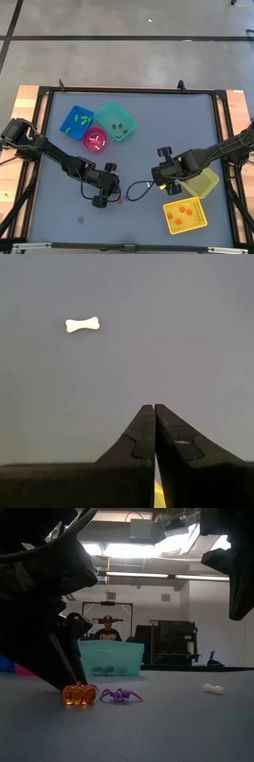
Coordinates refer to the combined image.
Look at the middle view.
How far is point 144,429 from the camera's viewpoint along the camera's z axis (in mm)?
79

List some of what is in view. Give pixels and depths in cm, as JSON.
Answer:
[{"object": "white bone", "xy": [82, 325], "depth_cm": 17.9}]

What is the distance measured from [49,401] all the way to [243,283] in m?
0.199

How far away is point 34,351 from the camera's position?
17.6 cm

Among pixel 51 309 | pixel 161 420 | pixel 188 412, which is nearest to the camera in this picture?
pixel 161 420

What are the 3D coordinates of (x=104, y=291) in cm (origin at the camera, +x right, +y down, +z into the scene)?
(-1.8, -7.1, 18.2)

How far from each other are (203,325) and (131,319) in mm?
66

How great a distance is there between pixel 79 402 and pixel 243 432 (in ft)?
0.526

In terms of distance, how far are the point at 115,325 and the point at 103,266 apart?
0.046m

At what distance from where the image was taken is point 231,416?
0.218 m

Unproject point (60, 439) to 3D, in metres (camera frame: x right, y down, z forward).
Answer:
(-0.053, 0.048, 0.187)

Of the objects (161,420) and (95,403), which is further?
(95,403)

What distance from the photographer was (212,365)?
20.8 cm

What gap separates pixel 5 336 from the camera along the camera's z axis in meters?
0.171

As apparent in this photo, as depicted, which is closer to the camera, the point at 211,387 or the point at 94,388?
the point at 94,388

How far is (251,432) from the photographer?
225mm

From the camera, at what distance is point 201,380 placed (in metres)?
0.208

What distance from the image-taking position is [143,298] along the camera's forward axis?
0.189 m
